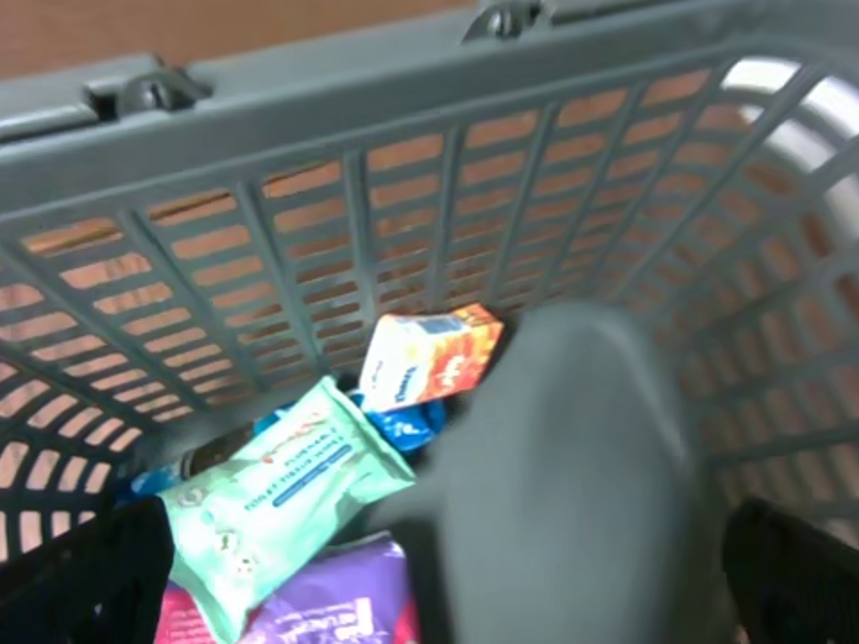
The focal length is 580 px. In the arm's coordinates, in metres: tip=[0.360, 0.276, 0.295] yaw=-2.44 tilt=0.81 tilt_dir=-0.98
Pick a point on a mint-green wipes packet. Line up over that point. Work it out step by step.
Mint-green wipes packet: pixel (283, 487)
Spot straight below the gripper: (391, 531)
Error right in the picture ≈ -0.056 m
Error up in the picture ≈ 0.021 m
Picture right, in the arm's axes = (cos(yaw), sin(yaw)) = (cos(-2.44), sin(-2.44)) = (-0.764, -0.645)
Picture up, in the arm's axes = (-sin(yaw), cos(yaw)) = (0.645, -0.764)
Move = error right · picture right + error up · picture up = -0.056 · (-0.764, -0.645) + 0.021 · (0.645, -0.764) = (0.056, 0.020) m
Goal = tip + move = (0.360, 0.276) + (0.056, 0.020) = (0.416, 0.296) m
Length of the move = √(0.056² + 0.020²) = 0.059 m
Lined up to begin with (within 0.02 m)? 0.059 ≥ 0.02, so no
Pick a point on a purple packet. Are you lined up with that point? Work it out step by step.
Purple packet: pixel (337, 600)
Spot straight below the gripper: (391, 531)
Error right in the picture ≈ -0.026 m
Error up in the picture ≈ -0.032 m
Picture right, in the arm's axes = (cos(yaw), sin(yaw)) = (cos(-2.44), sin(-2.44)) = (-0.764, -0.645)
Picture up, in the arm's axes = (-sin(yaw), cos(yaw)) = (0.645, -0.764)
Move = error right · picture right + error up · picture up = -0.026 · (-0.764, -0.645) + (-0.032) · (0.645, -0.764) = (-0.001, 0.041) m
Goal = tip + move = (0.360, 0.276) + (-0.001, 0.041) = (0.359, 0.317) m
Length of the move = √((-0.001)² + 0.041²) = 0.041 m
Lined up (within 0.02 m)? 0.041 ≥ 0.02, so no
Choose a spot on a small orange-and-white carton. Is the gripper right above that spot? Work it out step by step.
Small orange-and-white carton: pixel (426, 351)
Spot straight below the gripper: (391, 531)
Error right in the picture ≈ 0.015 m
Error up in the picture ≈ 0.092 m
Picture right, in the arm's axes = (cos(yaw), sin(yaw)) = (cos(-2.44), sin(-2.44)) = (-0.764, -0.645)
Picture up, in the arm's axes = (-sin(yaw), cos(yaw)) = (0.645, -0.764)
Move = error right · picture right + error up · picture up = 0.015 · (-0.764, -0.645) + 0.092 · (0.645, -0.764) = (0.048, -0.080) m
Goal = tip + move = (0.360, 0.276) + (0.048, -0.080) = (0.408, 0.196) m
Length of the move = √(0.048² + (-0.080)²) = 0.093 m
Lined up (within 0.02 m)? 0.093 ≥ 0.02, so no
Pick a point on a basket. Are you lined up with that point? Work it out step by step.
Basket: pixel (403, 108)
Spot straight below the gripper: (391, 531)
Error right in the picture ≈ -0.007 m (as if seen from straight overhead; perspective puts the point's pixel right of the landing spot)
Error up in the picture ≈ 0.120 m
Picture right, in the arm's axes = (cos(yaw), sin(yaw)) = (cos(-2.44), sin(-2.44)) = (-0.764, -0.645)
Picture up, in the arm's axes = (-sin(yaw), cos(yaw)) = (0.645, -0.764)
Move = error right · picture right + error up · picture up = -0.007 · (-0.764, -0.645) + 0.120 · (0.645, -0.764) = (0.083, -0.087) m
Goal = tip + move = (0.360, 0.276) + (0.083, -0.087) = (0.443, 0.189) m
Length of the move = √(0.083² + (-0.087)²) = 0.120 m
Lined up (within 0.02 m)? 0.120 ≥ 0.02, so no
